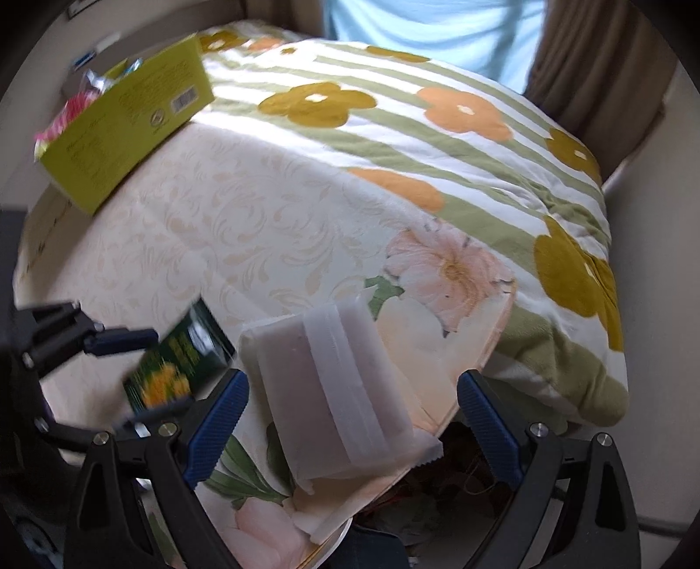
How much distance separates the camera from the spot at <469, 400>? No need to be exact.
97 mm.
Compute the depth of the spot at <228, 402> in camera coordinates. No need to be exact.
88 mm.
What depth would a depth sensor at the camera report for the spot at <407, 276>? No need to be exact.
178 mm.
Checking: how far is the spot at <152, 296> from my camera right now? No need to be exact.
169 mm.
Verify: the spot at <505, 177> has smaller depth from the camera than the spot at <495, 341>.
No.
